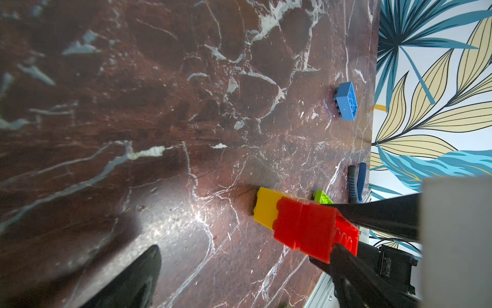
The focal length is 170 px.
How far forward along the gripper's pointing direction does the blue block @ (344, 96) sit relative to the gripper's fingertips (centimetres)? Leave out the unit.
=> 24.7
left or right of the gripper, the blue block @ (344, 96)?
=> right
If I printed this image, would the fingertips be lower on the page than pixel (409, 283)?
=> no
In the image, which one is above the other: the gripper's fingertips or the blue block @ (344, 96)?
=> the blue block @ (344, 96)
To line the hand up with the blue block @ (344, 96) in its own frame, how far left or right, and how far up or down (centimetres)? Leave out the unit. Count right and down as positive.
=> [17.1, -3.5]
